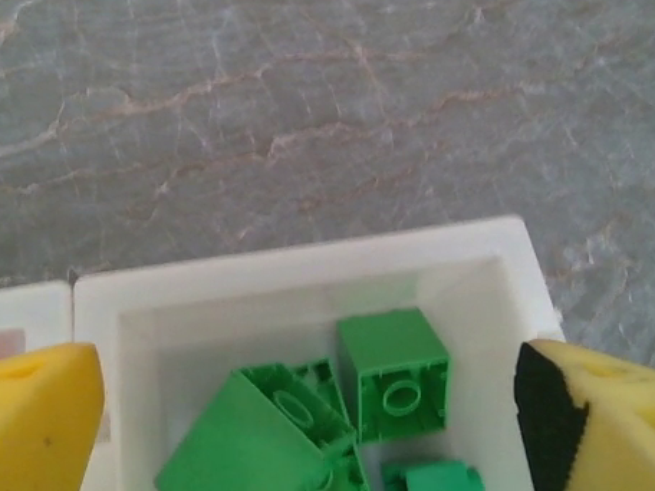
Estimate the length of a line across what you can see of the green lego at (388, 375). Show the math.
Physical span: about 3.4 cm
Edge pixels: (344, 382), (448, 367)
Span in pixels = sqrt((448 - 344)^2 + (382 - 367)^2) = 105 px
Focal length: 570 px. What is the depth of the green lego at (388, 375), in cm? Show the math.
Depth = focal length * physical span / span in pixels = 570 * 3.4 / 105 = 18.5 cm
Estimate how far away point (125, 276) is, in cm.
13.9
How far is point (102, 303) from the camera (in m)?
0.136
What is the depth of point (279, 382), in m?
0.162
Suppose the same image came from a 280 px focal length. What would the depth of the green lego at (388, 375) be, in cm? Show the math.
Depth = focal length * physical span / span in pixels = 280 * 3.4 / 105 = 9.1 cm
